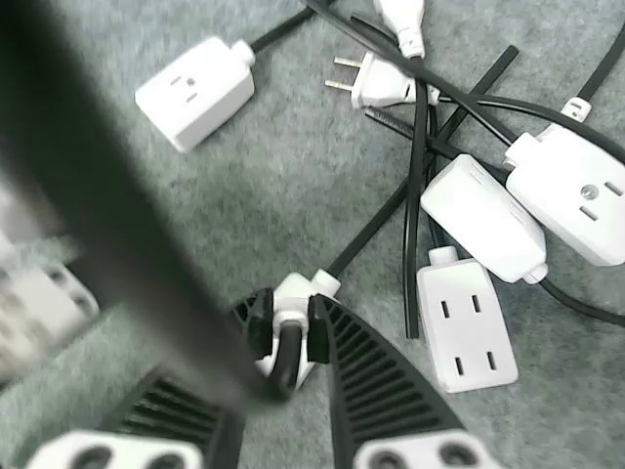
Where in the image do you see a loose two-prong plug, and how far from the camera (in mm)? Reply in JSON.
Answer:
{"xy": [379, 84], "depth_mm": 197}

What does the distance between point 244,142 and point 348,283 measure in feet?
0.281

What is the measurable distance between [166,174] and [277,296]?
8.9 cm

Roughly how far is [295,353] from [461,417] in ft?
0.333

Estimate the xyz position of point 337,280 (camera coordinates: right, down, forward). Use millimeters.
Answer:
(7, 20, 191)

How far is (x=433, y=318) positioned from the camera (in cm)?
17.3

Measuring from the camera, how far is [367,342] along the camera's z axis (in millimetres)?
107

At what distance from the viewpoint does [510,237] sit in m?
0.163

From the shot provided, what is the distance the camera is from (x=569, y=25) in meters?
0.202

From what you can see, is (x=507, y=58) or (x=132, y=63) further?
(x=132, y=63)

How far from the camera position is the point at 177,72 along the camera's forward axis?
20.2 cm

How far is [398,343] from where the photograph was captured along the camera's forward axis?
19.1 centimetres

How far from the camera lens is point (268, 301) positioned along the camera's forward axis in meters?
0.124

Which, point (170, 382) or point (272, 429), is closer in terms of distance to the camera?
point (170, 382)

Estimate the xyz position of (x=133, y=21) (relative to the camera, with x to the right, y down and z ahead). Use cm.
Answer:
(-10.0, -11.4, 23.5)

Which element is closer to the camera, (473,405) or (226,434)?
(226,434)

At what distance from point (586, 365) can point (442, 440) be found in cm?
13.5

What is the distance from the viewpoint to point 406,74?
0.197m

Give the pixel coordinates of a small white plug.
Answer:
(294, 291)
